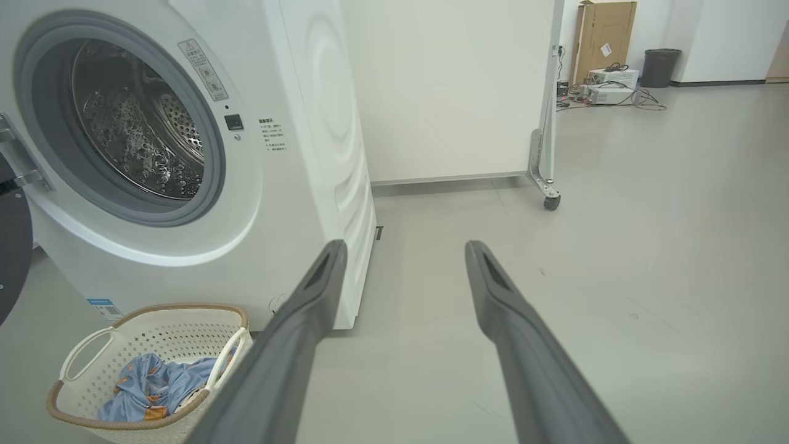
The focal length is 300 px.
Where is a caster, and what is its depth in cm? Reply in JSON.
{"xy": [551, 201], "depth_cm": 100.3}
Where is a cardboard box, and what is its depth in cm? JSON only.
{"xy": [604, 25], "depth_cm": 236.5}
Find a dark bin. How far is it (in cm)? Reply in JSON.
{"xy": [661, 59], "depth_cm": 222.6}
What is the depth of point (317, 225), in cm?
50.7
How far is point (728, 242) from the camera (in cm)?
76.9
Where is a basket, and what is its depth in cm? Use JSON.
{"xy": [187, 332], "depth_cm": 62.8}
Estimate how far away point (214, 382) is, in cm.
44.7
